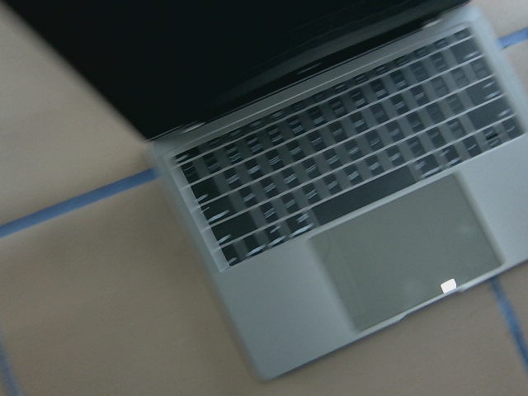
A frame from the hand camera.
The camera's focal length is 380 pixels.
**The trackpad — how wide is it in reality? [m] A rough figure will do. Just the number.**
0.08

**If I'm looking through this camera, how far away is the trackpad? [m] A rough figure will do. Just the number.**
0.31

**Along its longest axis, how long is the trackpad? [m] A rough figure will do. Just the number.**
0.13

